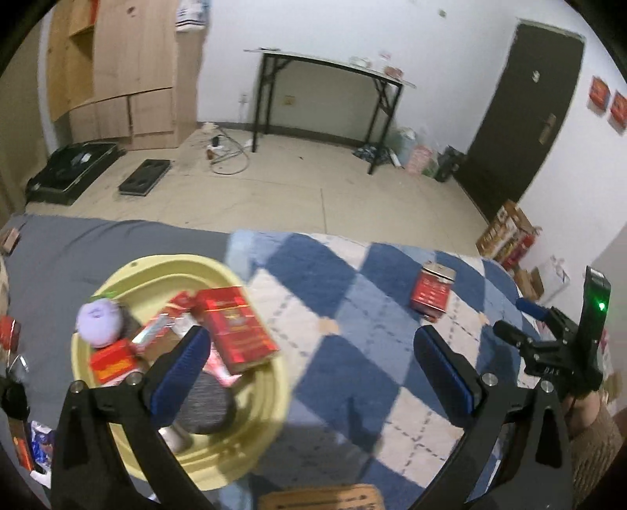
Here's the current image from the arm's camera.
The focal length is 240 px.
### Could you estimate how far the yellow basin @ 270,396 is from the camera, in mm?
213

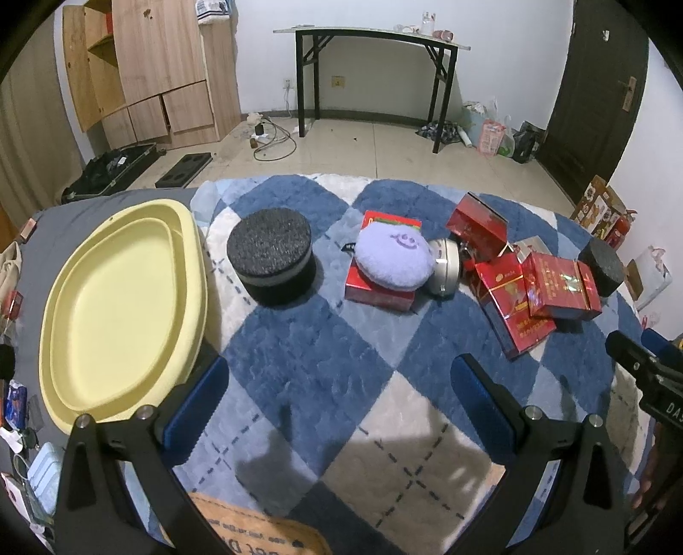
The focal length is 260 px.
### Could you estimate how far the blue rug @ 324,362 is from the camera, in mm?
184

